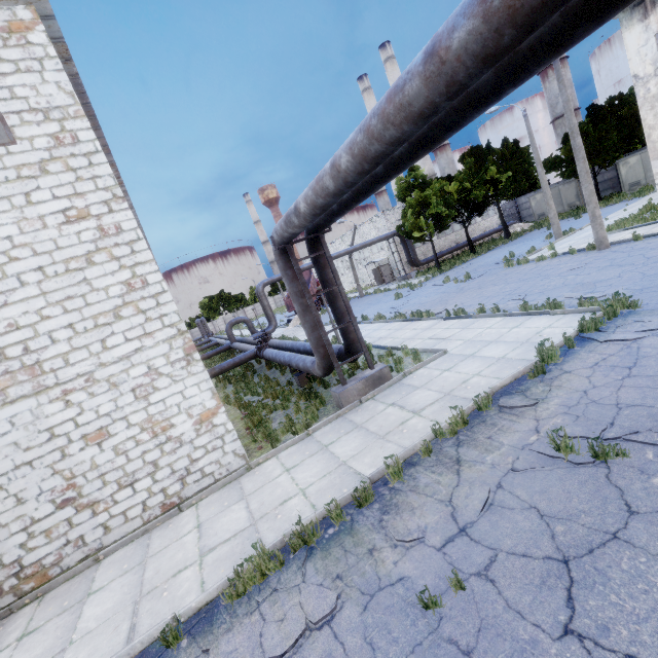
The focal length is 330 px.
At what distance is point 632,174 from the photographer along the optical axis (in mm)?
31281

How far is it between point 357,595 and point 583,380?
556 centimetres

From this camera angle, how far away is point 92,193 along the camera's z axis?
7.17 m

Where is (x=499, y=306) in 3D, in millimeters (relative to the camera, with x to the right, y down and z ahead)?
(6740, -876, 13031)

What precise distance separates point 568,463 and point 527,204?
49.6 metres

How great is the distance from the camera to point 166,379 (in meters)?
7.71

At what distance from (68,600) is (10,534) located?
195 cm

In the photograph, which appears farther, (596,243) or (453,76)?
(596,243)

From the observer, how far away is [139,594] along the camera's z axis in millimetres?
5387

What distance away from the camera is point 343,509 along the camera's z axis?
545 cm

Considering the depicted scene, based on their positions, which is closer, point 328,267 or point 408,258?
point 328,267

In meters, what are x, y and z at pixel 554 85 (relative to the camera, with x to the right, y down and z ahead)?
(49.90, -53.77, 72.75)

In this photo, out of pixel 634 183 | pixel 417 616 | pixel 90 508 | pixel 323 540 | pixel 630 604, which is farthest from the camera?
pixel 634 183

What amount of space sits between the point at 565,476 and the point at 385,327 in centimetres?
1315

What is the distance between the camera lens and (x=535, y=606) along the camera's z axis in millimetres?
3170

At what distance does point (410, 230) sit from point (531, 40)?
1171 inches

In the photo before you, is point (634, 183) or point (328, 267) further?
point (634, 183)

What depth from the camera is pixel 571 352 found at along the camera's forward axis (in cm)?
751

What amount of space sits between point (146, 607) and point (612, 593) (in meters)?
6.08

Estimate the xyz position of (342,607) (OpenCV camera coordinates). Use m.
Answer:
(0.16, 3.28, 3.88)

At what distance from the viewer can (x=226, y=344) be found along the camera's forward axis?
30.3 meters

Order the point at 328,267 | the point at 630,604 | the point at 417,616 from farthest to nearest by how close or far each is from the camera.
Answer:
the point at 328,267 → the point at 417,616 → the point at 630,604

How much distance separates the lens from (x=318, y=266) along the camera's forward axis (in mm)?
9562
